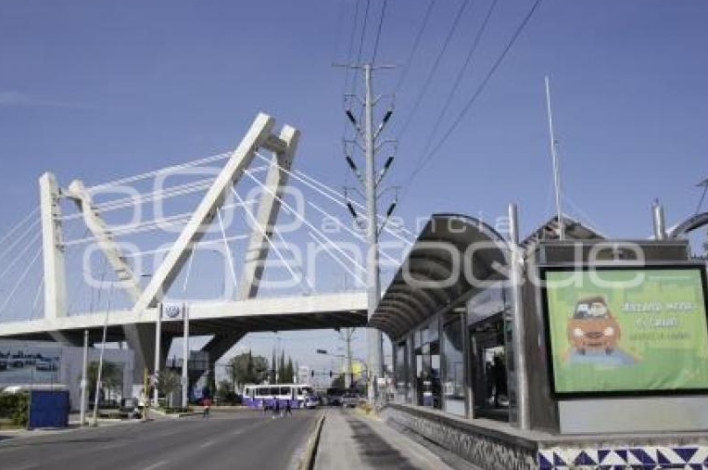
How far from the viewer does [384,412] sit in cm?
3750

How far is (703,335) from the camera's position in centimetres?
1068

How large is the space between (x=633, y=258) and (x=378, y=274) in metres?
29.3

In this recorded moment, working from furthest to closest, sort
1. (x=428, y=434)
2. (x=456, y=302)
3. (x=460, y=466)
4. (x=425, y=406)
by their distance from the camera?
(x=425, y=406) > (x=428, y=434) > (x=456, y=302) > (x=460, y=466)

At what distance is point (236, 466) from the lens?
17.7 m

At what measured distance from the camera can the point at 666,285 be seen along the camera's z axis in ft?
35.4

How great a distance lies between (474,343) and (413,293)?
2.99 meters

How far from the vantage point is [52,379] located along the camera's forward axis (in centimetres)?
7714

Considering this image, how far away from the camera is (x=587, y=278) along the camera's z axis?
1084 centimetres

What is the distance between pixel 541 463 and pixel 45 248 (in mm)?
77548

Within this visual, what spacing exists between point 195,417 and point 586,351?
171 ft

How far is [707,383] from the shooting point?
10583mm

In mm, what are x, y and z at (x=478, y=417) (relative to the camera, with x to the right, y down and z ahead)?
(2546, 3730, 16274)

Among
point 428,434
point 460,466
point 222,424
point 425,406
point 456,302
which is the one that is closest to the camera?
point 460,466

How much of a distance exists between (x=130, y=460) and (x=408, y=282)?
832 cm

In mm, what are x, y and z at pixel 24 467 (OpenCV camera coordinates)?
(-7675, 5419, 18433)

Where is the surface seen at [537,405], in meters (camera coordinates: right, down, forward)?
(2.59, 2.40, 11.23)

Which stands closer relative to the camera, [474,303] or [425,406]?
[474,303]

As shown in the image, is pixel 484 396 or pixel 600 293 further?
pixel 484 396

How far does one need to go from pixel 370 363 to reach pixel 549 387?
3467 cm

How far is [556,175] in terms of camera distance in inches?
981

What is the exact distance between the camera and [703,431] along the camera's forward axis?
1046cm
